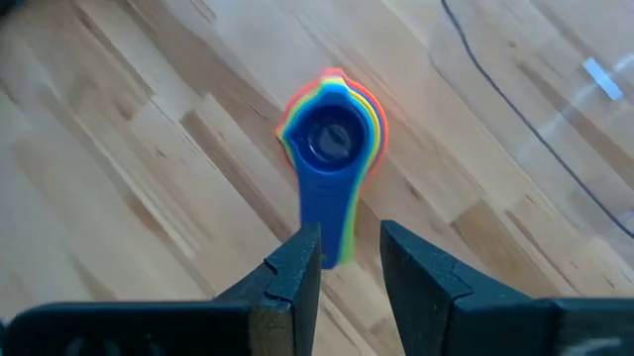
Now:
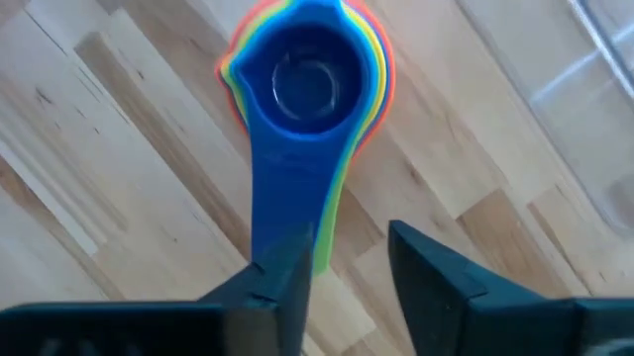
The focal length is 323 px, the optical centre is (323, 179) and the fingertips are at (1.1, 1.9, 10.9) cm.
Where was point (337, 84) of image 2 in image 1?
[349, 139]
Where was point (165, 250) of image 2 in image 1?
[241, 255]
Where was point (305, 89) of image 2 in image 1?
[330, 143]
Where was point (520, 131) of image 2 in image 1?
[494, 157]
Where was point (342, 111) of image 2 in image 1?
[353, 155]
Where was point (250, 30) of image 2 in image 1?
[294, 109]
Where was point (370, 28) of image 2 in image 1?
[368, 103]
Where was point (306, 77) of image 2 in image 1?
[330, 136]
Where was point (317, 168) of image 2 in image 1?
[339, 192]
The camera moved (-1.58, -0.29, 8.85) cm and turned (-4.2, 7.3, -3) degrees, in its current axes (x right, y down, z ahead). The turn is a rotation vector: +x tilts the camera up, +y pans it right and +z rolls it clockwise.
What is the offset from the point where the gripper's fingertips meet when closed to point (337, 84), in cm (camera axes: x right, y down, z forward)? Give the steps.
Same point in image 1: (349, 139)
Lens distortion: small
Corrected for the turn = (349, 139) rotated by (4.2, -7.3, 3) degrees = (311, 115)
Disparity in y = 115 − 84 = 31 px
Pixels from centre = 115 − 179 = -64 px
Depth = (focal length × move down − pixels from centre × move ahead) / disparity = (323 × (-0.29) − (-64) × 8.85) / 31 = (-93.67 − (-566.4)) / 31 = 472.73 / 31 = 15.2 cm
Right of the camera = (x − centre x) × depth / focal length = (337 − 323) × 15.2 / 323 = 0.7 cm
Down from the camera = (y − centre y) × depth / focal length = (84 − 179) × 15.2 / 323 = -4.5 cm
Offset = (right, down, depth) − fingertips = (0.7, -4.5, 15.2) − (1.1, 1.9, 10.9) = (-0.4, -6.4, 4.3) cm
Between the fingers? no
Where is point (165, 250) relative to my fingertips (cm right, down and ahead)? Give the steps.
Same point in image 1: (241, 255)
Lens distortion: small
Corrected for the turn = (241, 255) rotated by (4.2, -7.3, 3) degrees = (194, 227)
Disparity in x = 194 − 165 = 29 px
Pixels from centre = 194 − 323 = -129 px
Depth = (focal length × move right − pixels from centre × move ahead) / disparity = (323 × (-1.58) − (-129) × 8.85) / 29 = (-510.34 − (-1141.65)) / 29 = 631.31 / 29 = 21.8 cm
Right of the camera = (x − centre x) × depth / focal length = (165 − 323) × 21.8 / 323 = -10.7 cm
Down from the camera = (y − centre y) × depth / focal length = (250 − 179) × 21.8 / 323 = 4.8 cm
Offset = (right, down, depth) − fingertips = (-10.7, 4.8, 21.8) − (1.1, 1.9, 10.9) = (-11.8, 2.9, 10.9) cm
Between the fingers? no
